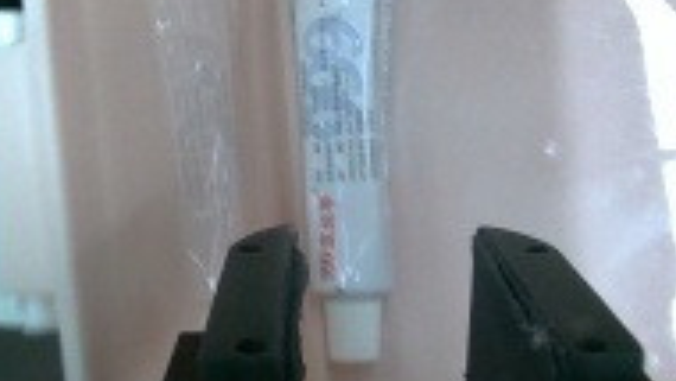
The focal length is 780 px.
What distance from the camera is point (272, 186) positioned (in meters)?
0.206

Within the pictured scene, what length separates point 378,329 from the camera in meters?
0.221

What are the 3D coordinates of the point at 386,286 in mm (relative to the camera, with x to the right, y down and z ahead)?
(14, 28, 220)

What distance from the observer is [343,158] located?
22.0cm

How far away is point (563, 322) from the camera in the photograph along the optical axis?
0.079 meters

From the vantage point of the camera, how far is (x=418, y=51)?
218mm

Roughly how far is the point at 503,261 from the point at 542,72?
12.8cm

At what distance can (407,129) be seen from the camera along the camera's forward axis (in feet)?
0.716

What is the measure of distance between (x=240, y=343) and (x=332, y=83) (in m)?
0.149

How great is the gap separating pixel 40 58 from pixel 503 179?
0.142 metres

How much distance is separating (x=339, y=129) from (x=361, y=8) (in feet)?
0.109

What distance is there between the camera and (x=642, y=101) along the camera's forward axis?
20.7cm

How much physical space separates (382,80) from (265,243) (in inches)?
4.77

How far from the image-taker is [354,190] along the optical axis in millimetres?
220

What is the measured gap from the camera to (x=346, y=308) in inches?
8.76

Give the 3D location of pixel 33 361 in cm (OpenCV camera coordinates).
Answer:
(-11.9, 6.7, 29.6)

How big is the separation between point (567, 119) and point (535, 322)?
139mm

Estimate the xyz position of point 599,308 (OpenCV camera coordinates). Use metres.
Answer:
(0.028, 0.013, 0.083)
